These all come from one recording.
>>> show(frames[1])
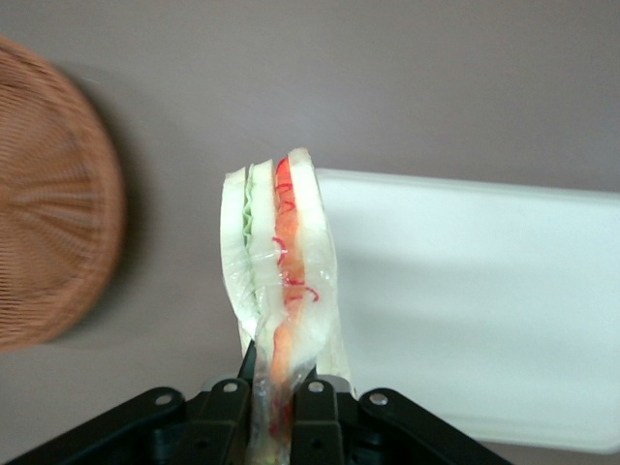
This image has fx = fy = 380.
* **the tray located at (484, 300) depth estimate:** 38.2 centimeters
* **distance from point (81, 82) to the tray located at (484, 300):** 46.0 centimeters
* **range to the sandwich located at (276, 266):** 15.2 centimeters
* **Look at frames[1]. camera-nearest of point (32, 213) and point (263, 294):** Point (263, 294)
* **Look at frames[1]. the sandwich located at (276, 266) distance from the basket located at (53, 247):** 33.8 centimeters
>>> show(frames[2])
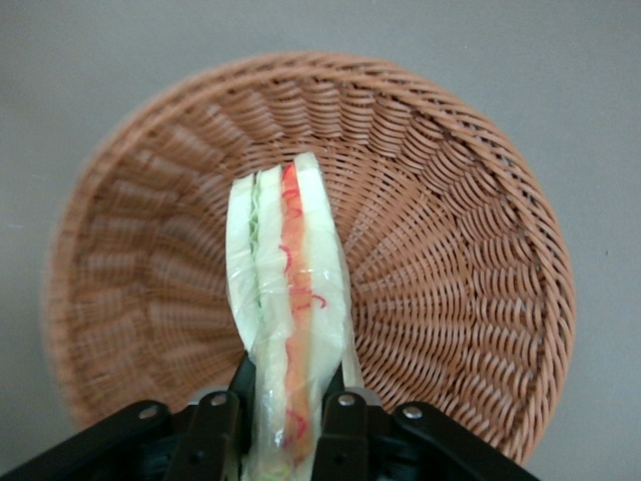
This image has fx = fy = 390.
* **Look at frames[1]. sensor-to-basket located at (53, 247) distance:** 38.0 centimeters
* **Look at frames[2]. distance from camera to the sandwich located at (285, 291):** 14.8 centimeters
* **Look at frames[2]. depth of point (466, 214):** 23.7 centimeters
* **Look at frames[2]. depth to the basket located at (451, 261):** 24.8 centimeters
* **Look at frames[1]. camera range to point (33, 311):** 37.6 centimeters
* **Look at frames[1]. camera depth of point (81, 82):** 37.0 centimeters
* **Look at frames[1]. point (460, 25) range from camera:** 35.0 centimeters
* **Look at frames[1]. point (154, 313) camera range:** 40.0 centimeters
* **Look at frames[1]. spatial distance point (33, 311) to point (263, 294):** 35.3 centimeters
